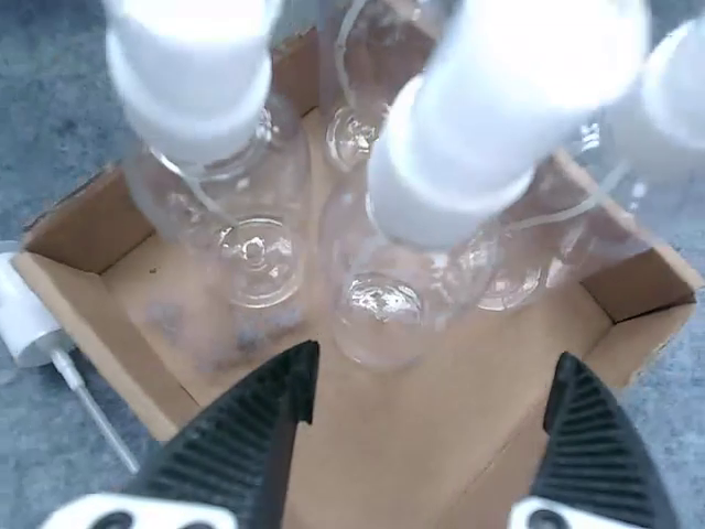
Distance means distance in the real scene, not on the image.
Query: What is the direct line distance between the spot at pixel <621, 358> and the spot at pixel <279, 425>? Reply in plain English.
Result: About 12.7 cm.
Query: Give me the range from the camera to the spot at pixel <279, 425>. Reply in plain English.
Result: The spot at pixel <279, 425> sits about 9.5 cm away.
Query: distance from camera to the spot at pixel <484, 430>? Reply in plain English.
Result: Maybe 18.1 cm.
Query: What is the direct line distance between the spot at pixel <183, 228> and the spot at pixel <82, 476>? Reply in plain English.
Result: I'd say 11.3 cm.
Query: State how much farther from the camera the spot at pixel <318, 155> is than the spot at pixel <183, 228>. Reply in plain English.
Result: 9.5 cm.
